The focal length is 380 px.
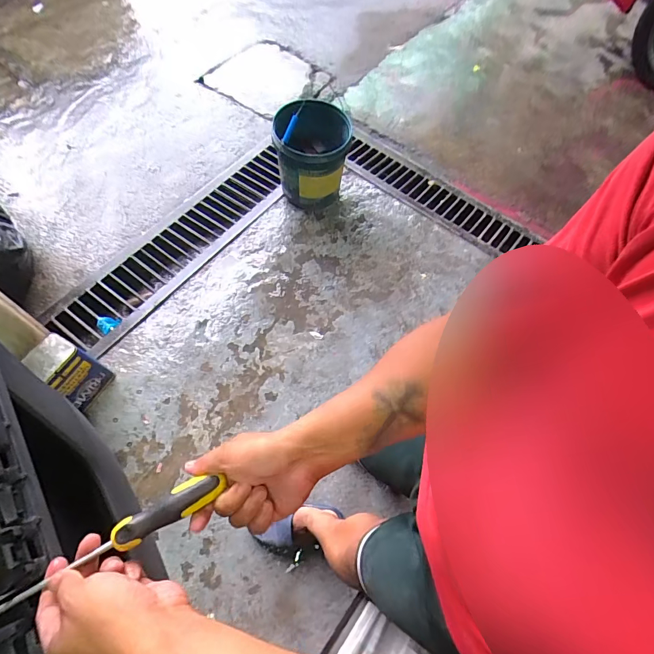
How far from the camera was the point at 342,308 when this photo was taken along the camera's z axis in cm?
149.3

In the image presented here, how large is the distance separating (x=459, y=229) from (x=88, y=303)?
163.3 cm

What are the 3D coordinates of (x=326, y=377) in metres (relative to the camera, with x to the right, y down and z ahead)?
(-0.003, 0.181, 1.351)

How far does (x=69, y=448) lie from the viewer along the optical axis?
57.3 cm

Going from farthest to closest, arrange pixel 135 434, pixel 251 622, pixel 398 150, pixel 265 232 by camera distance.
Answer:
pixel 398 150, pixel 265 232, pixel 135 434, pixel 251 622

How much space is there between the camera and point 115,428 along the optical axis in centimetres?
124.8

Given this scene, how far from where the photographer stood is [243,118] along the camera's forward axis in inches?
82.96

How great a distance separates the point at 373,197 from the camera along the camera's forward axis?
178.0 cm

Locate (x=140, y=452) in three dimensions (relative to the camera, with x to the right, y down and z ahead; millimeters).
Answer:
(-604, 407, 1215)

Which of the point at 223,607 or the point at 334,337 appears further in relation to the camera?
the point at 334,337

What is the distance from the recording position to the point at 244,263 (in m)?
1.57

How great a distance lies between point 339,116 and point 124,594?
1.68m

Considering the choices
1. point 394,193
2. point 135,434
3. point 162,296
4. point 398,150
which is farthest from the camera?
point 398,150

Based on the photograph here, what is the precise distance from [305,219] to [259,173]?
1.314 ft

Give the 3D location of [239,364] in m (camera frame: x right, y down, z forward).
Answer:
(-0.317, 0.135, 1.366)

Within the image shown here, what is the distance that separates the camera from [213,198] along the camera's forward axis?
175.8cm

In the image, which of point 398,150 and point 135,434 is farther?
point 398,150

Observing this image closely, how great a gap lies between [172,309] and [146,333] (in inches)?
5.19

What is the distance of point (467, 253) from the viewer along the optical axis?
5.539 ft

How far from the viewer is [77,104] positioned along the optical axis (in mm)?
2207

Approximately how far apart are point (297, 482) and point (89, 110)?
2652mm

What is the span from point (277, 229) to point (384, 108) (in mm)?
1121

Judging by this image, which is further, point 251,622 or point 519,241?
point 519,241
